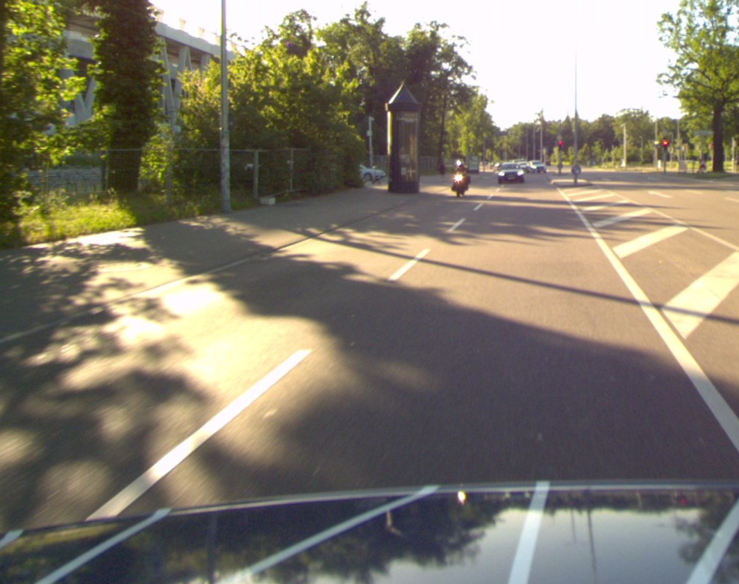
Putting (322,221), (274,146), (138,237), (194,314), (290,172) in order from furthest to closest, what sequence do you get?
(290,172)
(274,146)
(322,221)
(138,237)
(194,314)

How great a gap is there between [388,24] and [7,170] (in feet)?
199

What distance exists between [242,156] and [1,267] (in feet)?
45.8

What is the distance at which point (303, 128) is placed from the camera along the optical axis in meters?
32.9

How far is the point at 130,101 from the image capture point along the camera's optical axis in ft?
76.6

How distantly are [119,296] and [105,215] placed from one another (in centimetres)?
1080

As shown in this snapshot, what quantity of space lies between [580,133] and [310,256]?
46.4 metres

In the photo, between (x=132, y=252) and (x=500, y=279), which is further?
(x=132, y=252)

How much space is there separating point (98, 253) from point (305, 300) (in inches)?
277

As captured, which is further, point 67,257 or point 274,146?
point 274,146

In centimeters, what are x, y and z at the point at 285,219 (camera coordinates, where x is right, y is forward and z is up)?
(-225, 1981, 216)

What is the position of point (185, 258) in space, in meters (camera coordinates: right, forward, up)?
(-3.14, 13.04, 0.71)

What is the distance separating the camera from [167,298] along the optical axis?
9.65m

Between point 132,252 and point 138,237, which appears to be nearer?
point 132,252

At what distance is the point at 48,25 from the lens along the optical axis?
810 inches

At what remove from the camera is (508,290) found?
320 inches

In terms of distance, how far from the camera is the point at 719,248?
986 cm

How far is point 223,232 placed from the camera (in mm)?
17120

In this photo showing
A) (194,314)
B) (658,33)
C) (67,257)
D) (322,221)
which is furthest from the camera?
(658,33)

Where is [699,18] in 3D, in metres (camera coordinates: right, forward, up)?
(28.55, 47.53, 23.49)

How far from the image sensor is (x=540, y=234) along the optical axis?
13.6 m

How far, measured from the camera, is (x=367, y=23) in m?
69.1

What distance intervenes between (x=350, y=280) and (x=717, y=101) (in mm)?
50483
